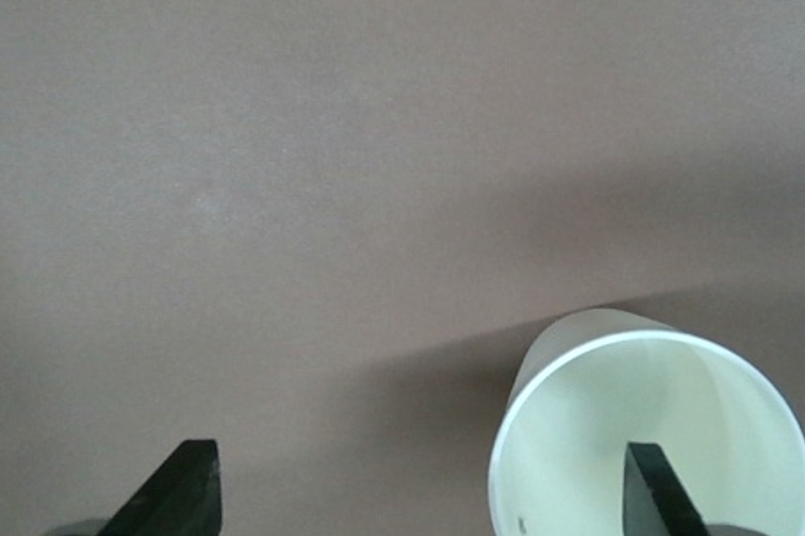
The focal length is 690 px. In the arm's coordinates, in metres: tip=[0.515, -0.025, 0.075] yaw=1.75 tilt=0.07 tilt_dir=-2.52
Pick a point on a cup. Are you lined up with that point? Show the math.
Cup: at (607, 380)
Going straight down, the gripper lands at: (443, 389)
Gap right in the image ≈ 0.057 m
Gap up in the image ≈ 0.003 m
Image right, in the arm's axes = (cos(yaw), sin(yaw)) = (cos(1.75), sin(1.75)) = (-0.178, 0.984)
Image up, in the arm's axes = (-sin(yaw), cos(yaw)) = (-0.984, -0.178)
Move = gap right · image right + gap up · image up = 0.057 · (-0.178, 0.984) + 0.003 · (-0.984, -0.178) = (-0.013, 0.056) m
Target = tip + move = (0.515, -0.025) + (-0.013, 0.056) = (0.502, 0.031) m
Length of the move = √((-0.013)² + 0.056²) = 0.057 m
Lined up (within 0.02 m)? 0.057 ≥ 0.02, so no
